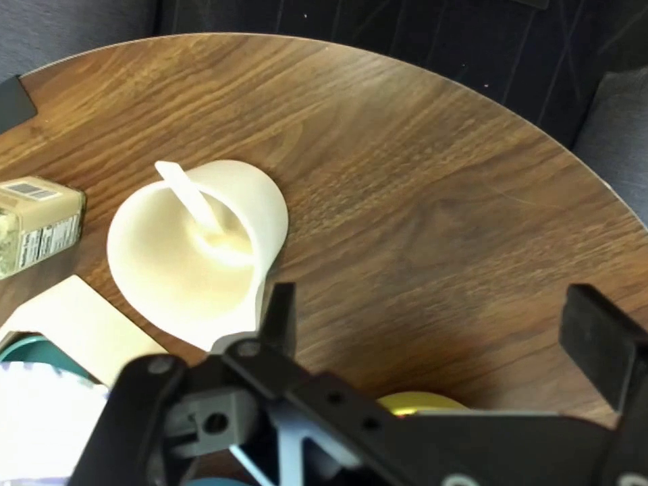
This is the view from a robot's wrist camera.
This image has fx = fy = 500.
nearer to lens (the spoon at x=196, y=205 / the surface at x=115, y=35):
the spoon at x=196, y=205
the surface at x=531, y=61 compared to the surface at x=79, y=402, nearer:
the surface at x=79, y=402
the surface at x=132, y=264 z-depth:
267 millimetres
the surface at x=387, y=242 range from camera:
350 millimetres
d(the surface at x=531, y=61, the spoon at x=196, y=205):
1235 millimetres
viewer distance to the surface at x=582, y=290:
147 millimetres
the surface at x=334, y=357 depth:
379 millimetres
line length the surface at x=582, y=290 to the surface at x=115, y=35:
1111 millimetres
